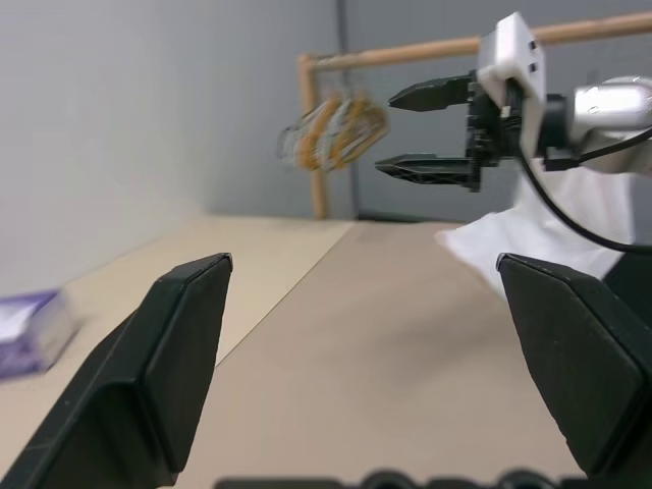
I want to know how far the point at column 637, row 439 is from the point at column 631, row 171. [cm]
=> 33.5 centimetres
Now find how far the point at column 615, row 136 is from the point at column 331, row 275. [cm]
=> 37.2 centimetres
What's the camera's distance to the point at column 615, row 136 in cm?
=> 28.6 centimetres
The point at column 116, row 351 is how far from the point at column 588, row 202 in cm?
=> 54.5 centimetres
